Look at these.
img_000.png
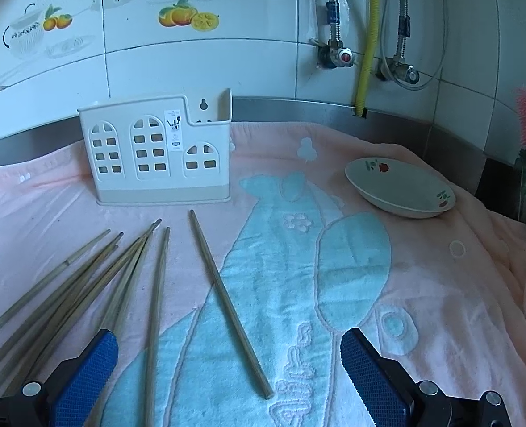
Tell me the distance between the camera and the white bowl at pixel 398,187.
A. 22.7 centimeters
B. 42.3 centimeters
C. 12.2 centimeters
B. 42.3 centimeters

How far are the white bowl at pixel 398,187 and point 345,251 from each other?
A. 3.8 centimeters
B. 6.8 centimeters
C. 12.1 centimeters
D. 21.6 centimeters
D. 21.6 centimeters

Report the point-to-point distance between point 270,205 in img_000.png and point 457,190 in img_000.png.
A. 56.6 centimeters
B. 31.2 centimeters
B. 31.2 centimeters

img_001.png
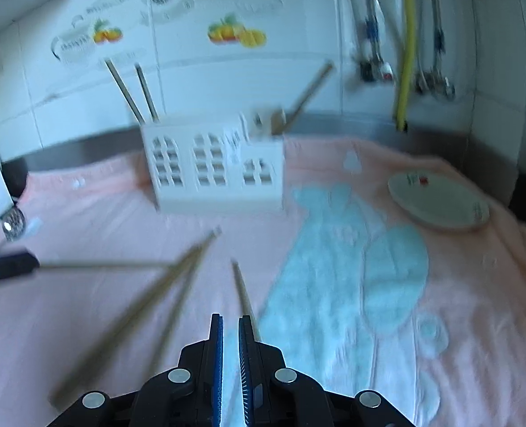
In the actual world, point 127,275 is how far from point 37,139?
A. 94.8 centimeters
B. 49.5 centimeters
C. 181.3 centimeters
B. 49.5 centimeters

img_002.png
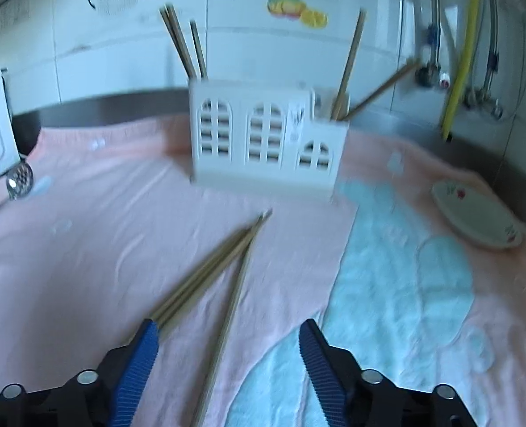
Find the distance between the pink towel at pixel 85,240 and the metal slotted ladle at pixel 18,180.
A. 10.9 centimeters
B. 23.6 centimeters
B. 23.6 centimeters

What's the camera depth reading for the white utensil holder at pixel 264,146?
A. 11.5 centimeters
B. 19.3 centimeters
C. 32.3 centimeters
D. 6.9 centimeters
C. 32.3 centimeters

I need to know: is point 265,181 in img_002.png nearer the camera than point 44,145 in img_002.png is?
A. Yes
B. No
A. Yes

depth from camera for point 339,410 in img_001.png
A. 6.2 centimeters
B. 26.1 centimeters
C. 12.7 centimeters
A. 6.2 centimeters

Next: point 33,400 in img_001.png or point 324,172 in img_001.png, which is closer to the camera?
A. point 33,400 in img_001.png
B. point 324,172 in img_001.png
A. point 33,400 in img_001.png

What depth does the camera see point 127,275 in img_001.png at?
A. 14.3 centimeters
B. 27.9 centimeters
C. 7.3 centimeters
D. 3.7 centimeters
B. 27.9 centimeters

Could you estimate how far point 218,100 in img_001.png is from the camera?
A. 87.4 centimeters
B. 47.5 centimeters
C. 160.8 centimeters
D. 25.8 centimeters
B. 47.5 centimeters

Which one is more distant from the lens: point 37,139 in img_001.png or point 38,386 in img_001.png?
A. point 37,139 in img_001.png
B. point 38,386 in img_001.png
A. point 37,139 in img_001.png

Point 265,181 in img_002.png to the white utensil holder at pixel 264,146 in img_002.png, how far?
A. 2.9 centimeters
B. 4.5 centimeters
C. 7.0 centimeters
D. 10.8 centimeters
B. 4.5 centimeters

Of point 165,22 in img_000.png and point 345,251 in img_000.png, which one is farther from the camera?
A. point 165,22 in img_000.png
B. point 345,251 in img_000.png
A. point 165,22 in img_000.png

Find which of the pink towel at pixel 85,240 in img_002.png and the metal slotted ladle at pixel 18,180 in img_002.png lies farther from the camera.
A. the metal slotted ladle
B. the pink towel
A. the metal slotted ladle

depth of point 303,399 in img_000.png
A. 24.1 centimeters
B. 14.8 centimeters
B. 14.8 centimeters

